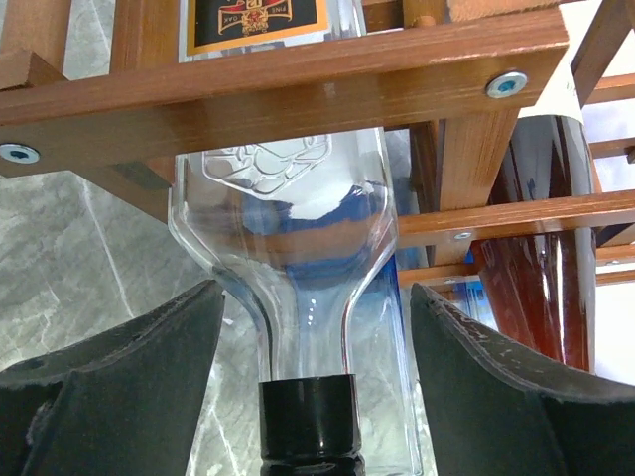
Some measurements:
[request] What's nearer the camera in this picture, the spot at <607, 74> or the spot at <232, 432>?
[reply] the spot at <232, 432>
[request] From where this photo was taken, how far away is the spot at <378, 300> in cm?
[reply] 21.5 centimeters
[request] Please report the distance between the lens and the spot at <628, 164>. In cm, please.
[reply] 41.7 centimeters
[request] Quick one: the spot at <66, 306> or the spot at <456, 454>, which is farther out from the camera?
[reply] the spot at <66, 306>
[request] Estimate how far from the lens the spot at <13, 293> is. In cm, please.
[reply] 21.5 centimeters
